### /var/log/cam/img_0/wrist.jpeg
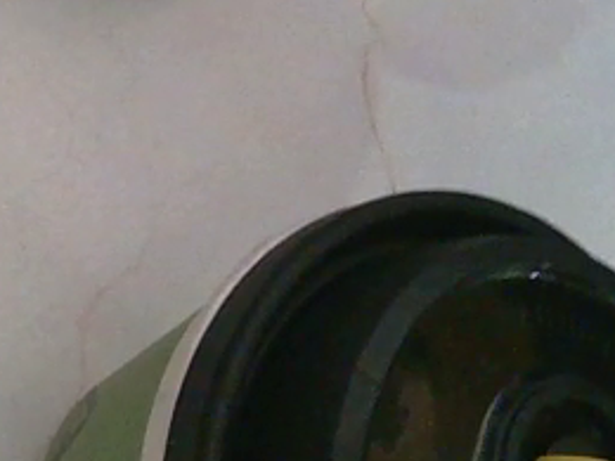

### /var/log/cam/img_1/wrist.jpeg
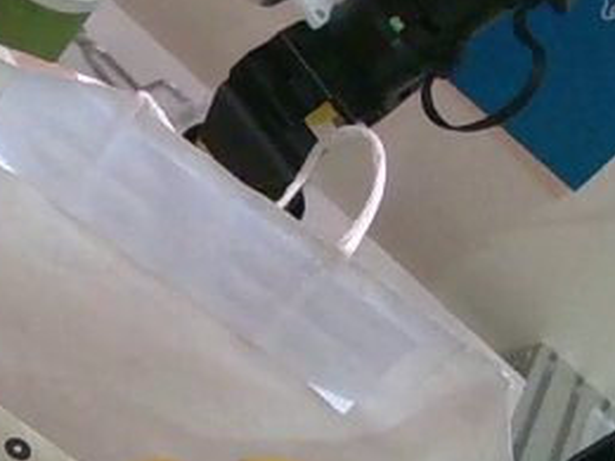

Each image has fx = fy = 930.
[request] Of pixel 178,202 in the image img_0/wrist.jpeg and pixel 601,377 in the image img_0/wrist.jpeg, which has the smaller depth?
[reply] pixel 601,377 in the image img_0/wrist.jpeg
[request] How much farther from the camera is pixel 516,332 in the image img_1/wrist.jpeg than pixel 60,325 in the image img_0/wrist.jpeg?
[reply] 65.9 centimeters
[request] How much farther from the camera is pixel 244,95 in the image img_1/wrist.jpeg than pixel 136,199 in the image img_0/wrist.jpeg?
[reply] 23.1 centimeters
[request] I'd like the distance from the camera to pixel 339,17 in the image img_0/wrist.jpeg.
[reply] 29.3 centimeters
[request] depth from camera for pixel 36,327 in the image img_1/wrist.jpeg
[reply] 32.1 centimeters
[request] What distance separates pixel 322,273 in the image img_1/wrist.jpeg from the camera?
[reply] 29.1 centimeters
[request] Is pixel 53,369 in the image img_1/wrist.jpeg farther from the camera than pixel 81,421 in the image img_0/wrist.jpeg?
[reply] yes
